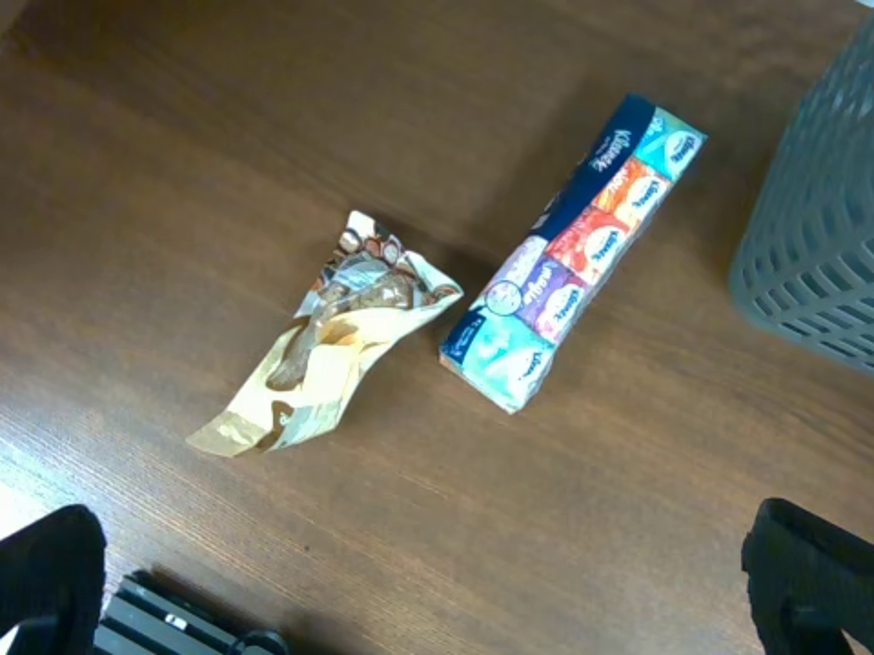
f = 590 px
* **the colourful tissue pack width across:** 6.8 cm
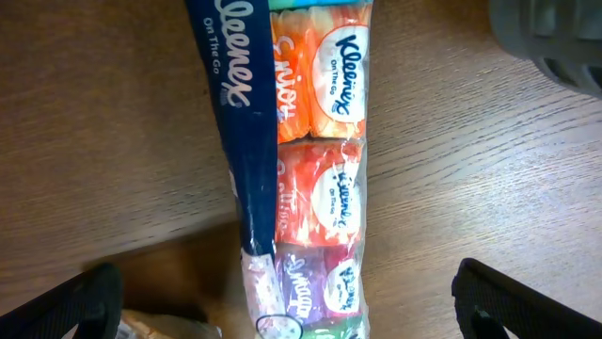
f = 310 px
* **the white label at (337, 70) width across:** 2.1 cm
